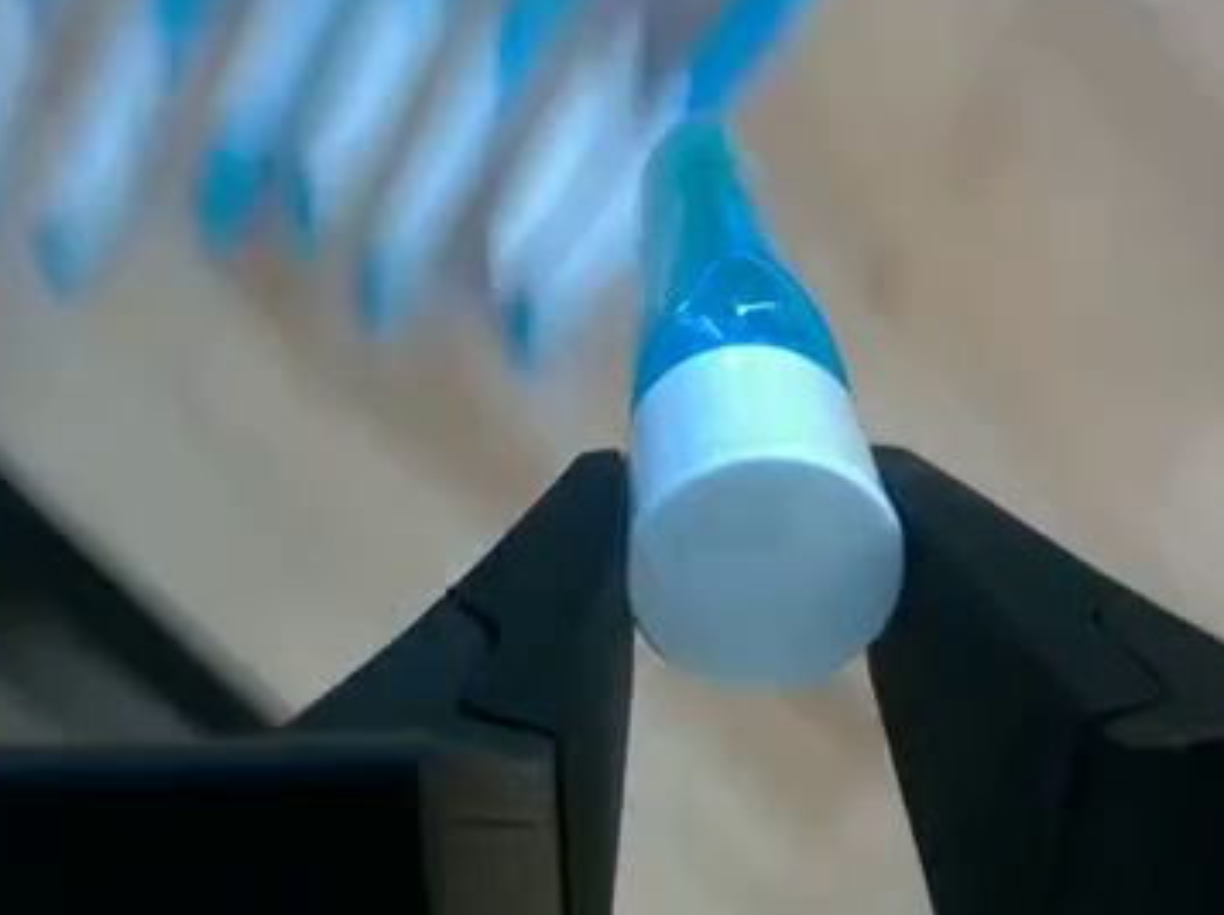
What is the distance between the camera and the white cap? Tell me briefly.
The estimated depth of the white cap from the camera is 8.5 cm.
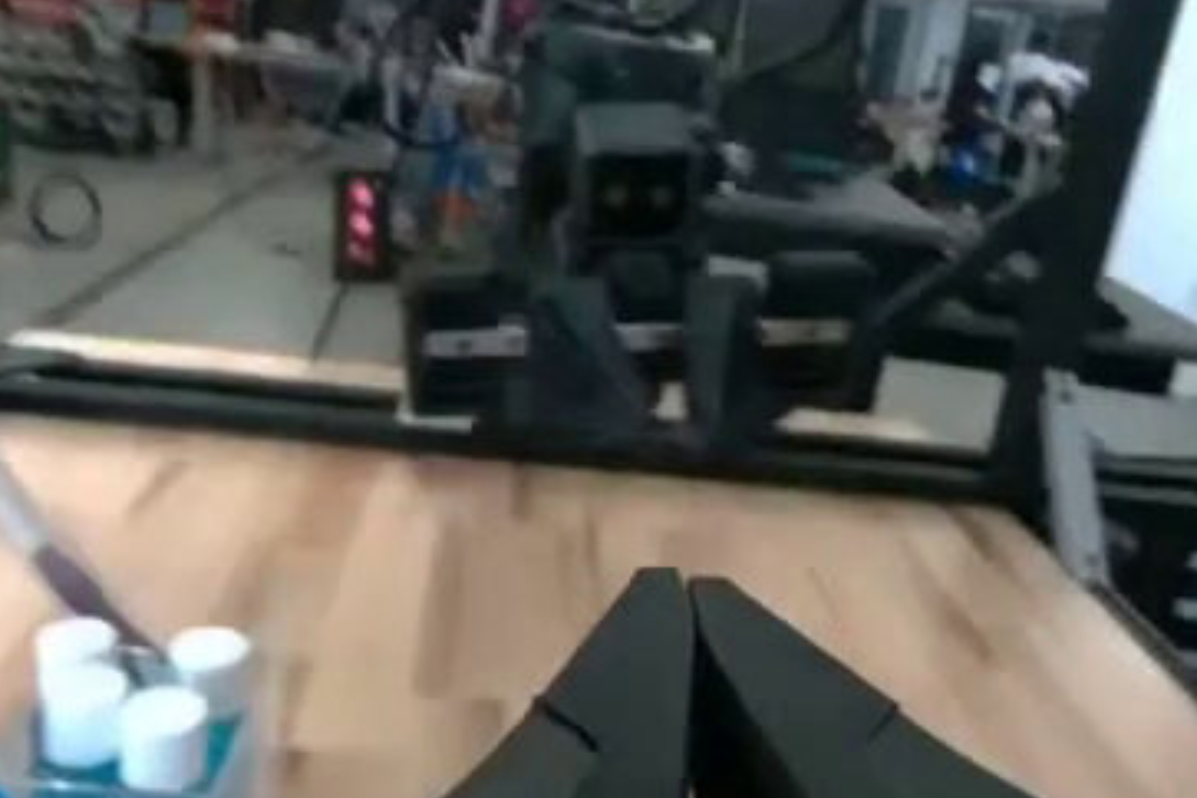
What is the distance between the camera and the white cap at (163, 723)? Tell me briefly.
The estimated depth of the white cap at (163, 723) from the camera is 28.8 cm.
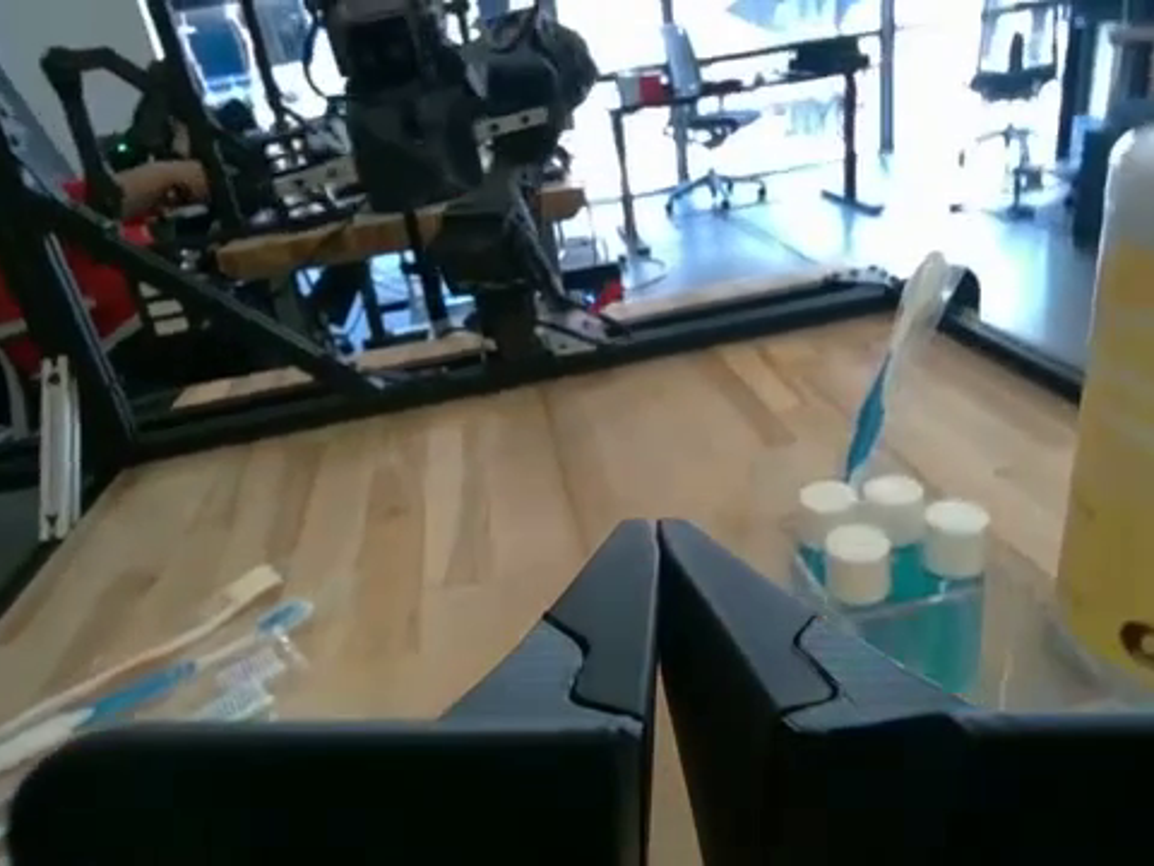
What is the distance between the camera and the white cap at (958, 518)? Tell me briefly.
The estimated depth of the white cap at (958, 518) from the camera is 28.4 cm.
